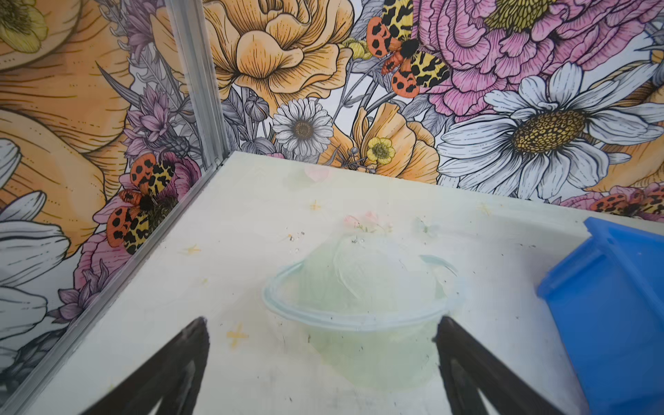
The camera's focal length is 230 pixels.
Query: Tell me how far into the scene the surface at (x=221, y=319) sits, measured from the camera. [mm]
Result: About 267 mm
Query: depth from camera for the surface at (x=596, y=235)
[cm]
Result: About 25.8 cm
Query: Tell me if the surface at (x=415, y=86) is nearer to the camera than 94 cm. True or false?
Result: True
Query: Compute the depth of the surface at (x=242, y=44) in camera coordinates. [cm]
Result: About 41.4 cm
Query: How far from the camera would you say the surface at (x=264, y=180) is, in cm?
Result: About 45.5 cm
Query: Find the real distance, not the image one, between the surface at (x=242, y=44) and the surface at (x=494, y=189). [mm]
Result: About 574 mm
